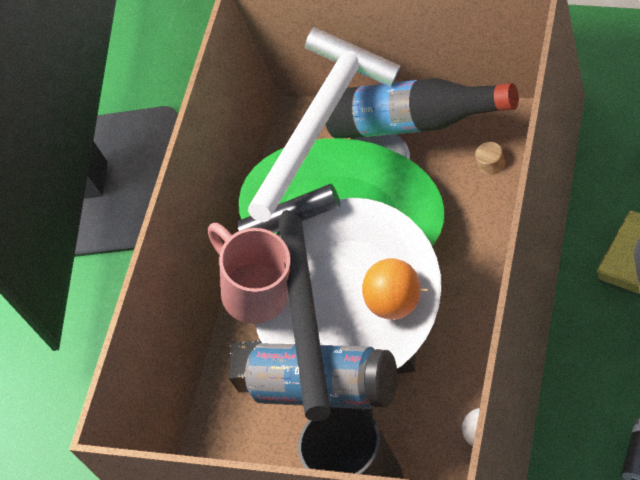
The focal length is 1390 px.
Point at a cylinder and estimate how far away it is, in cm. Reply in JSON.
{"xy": [490, 158], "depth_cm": 162.8}
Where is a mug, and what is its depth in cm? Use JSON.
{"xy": [252, 269], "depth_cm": 149.1}
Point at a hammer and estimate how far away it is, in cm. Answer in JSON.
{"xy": [301, 291], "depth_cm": 140.2}
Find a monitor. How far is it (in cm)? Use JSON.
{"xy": [66, 155], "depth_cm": 166.7}
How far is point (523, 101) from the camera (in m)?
1.69
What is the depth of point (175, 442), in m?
1.55
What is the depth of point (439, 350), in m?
1.54
